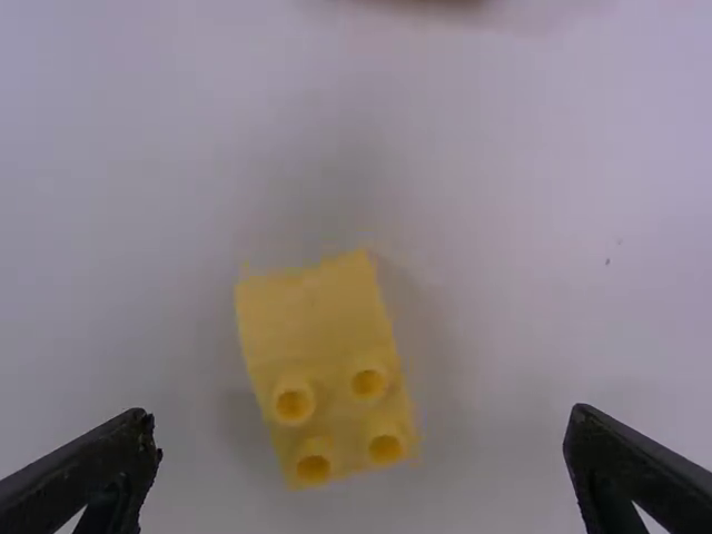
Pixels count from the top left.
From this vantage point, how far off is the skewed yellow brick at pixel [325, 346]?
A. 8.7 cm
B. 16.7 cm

A

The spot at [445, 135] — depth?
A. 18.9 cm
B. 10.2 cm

B

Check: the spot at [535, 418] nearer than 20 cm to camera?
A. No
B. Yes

B

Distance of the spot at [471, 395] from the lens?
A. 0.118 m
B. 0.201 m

A

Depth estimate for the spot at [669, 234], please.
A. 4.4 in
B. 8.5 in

A

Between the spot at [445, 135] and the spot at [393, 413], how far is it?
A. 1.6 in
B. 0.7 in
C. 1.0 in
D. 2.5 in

D

